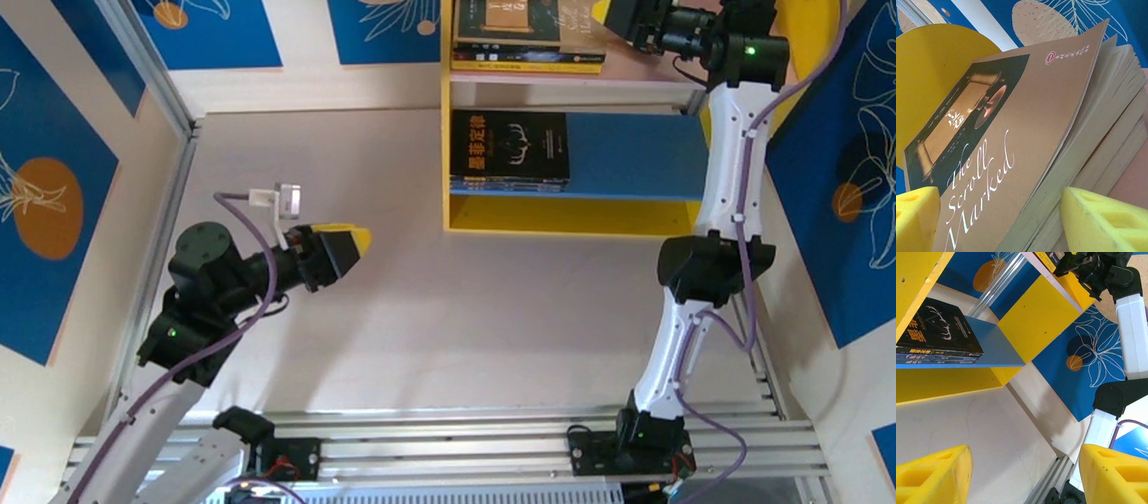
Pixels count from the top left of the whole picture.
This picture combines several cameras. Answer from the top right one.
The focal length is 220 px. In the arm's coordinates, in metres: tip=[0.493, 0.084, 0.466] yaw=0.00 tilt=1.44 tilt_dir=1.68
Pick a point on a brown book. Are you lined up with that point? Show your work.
Brown book: pixel (1043, 125)
Spot straight below the gripper: (1001, 197)
Error right in the picture: about 0.029 m
Error up in the picture: about 0.020 m
Picture right, in the arm's axes = (cos(yaw), sin(yaw)) = (cos(0.00), sin(0.00)) = (1.000, 0.000)
Picture up, in the arm's axes = (-sin(yaw), cos(yaw)) = (0.000, 1.000)
Move = error right * picture right + error up * picture up = 0.029 * (1.000, 0.000) + 0.020 * (0.000, 1.000) = (0.029, 0.020) m
Target = tip + move = (0.493, 0.084) + (0.029, 0.020) = (0.522, 0.104) m
Distance to move = sqrt(0.029^2 + 0.020^2) = 0.035 m
Lined up (within 0.02 m)? 0.035 >= 0.02, so no
